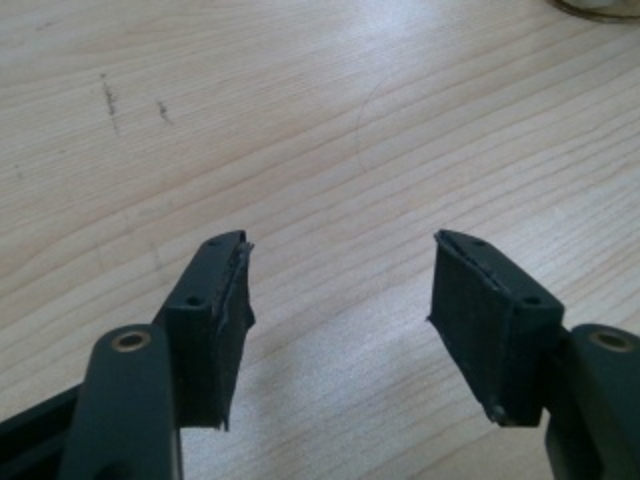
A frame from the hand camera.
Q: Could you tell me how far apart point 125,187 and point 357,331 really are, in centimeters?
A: About 10.4 cm
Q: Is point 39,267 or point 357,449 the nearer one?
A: Point 357,449
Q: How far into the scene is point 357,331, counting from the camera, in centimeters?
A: About 13.5 cm
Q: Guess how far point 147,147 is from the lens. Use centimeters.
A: About 17.4 cm
